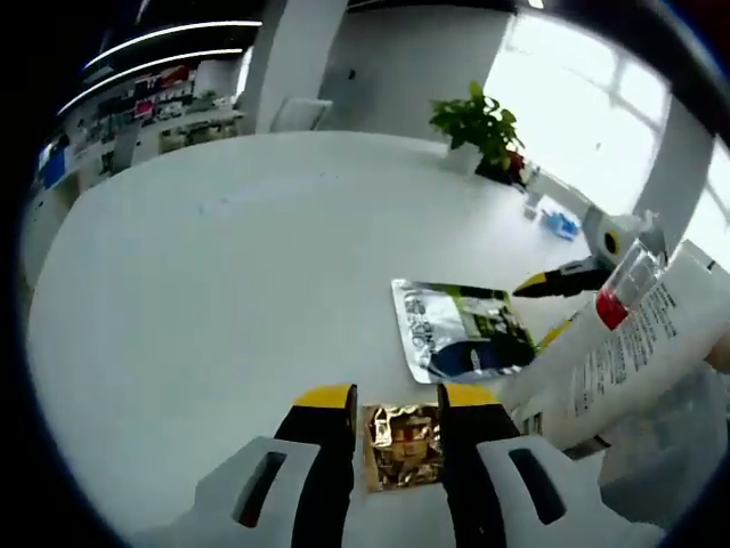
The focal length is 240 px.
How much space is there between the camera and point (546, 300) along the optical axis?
0.318m

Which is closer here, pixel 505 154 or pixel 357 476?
pixel 357 476

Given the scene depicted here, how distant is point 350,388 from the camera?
0.317 feet

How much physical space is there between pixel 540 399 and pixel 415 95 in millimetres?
2603

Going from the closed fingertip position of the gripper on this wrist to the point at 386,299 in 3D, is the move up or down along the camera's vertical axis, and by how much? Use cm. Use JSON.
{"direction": "up", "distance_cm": 3.2}

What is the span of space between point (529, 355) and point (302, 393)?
0.225 meters

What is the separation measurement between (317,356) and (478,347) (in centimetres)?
14.5

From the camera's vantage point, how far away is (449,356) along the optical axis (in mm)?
198

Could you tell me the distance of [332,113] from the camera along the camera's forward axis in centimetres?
238.0

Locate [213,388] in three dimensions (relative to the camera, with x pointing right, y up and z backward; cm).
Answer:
(-12.3, -7.6, -12.4)

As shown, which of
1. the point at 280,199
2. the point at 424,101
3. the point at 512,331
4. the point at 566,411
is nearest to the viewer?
the point at 566,411

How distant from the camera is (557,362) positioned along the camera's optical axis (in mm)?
117

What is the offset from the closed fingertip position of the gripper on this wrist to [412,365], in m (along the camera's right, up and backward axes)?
(0.021, -0.017, -0.061)

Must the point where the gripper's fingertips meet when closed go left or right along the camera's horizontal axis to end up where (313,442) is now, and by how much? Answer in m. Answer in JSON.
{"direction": "left", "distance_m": 0.021}

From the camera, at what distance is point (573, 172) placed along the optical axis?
1.485 meters

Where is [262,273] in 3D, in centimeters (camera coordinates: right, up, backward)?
(-12.5, 0.7, -21.7)

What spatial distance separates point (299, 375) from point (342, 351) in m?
0.040

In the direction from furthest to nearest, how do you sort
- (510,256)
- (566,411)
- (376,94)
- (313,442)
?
(376,94)
(510,256)
(566,411)
(313,442)

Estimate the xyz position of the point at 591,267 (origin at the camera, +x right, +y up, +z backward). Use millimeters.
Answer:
(247, 16, -219)

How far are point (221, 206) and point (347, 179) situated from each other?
254 mm

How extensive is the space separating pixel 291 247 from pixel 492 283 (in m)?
0.258

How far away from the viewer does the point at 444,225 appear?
401 millimetres

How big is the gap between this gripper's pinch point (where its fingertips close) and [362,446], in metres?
0.058

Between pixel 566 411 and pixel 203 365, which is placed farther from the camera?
pixel 203 365

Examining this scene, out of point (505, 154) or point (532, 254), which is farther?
point (505, 154)

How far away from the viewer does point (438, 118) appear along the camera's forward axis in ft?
2.462

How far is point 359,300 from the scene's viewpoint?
0.225m
